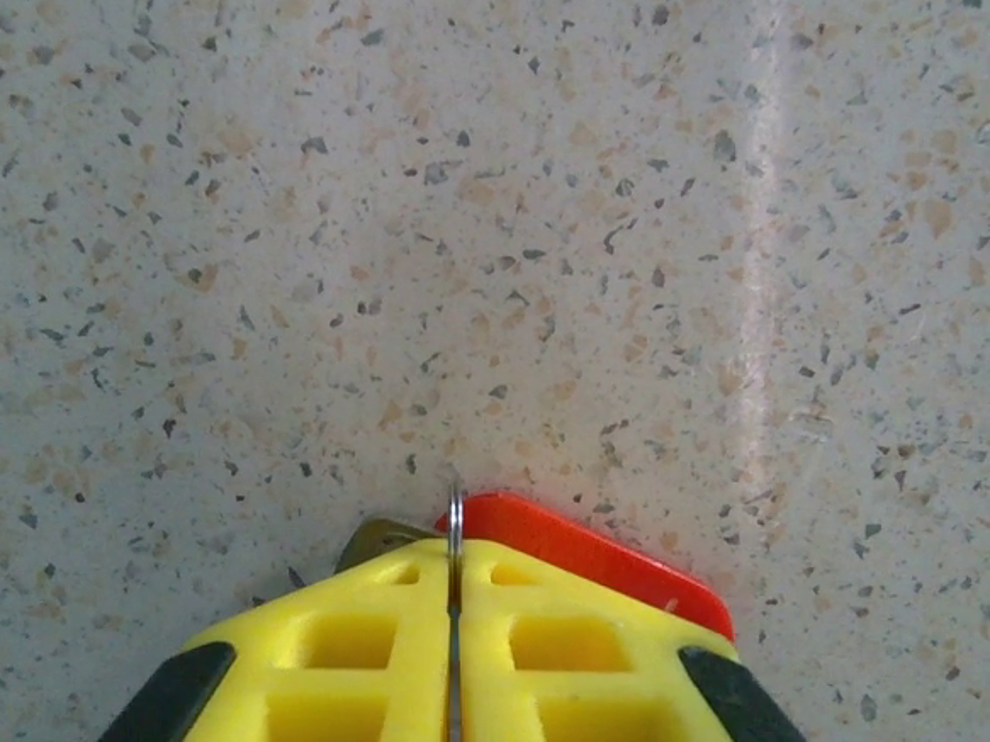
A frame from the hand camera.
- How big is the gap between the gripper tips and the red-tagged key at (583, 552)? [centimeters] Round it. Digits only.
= 2
